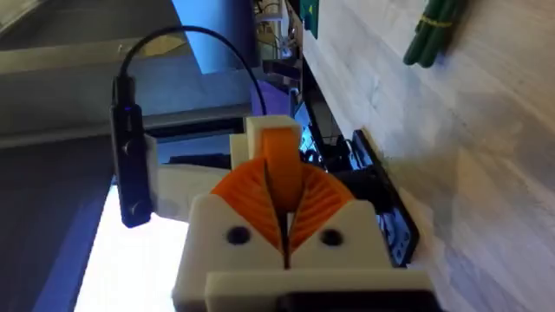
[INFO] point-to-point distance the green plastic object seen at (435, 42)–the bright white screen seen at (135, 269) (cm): 328.3
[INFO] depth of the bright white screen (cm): 293.9
